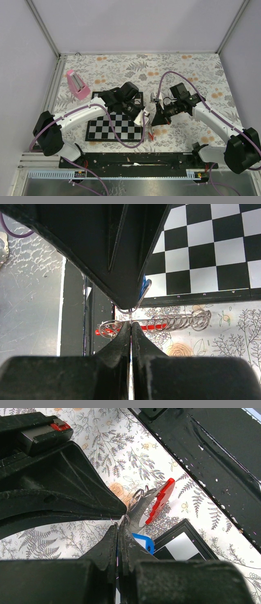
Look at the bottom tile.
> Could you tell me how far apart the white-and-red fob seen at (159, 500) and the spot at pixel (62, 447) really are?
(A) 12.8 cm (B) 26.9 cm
(A) 12.8 cm
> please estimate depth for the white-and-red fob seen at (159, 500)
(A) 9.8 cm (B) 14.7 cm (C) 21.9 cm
(C) 21.9 cm
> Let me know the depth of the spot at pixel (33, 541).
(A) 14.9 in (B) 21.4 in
(A) 14.9 in
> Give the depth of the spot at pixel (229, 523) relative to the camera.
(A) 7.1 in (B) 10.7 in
(B) 10.7 in
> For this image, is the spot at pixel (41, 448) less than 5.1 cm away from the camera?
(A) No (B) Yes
(A) No
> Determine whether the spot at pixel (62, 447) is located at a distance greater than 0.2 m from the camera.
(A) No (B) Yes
(A) No
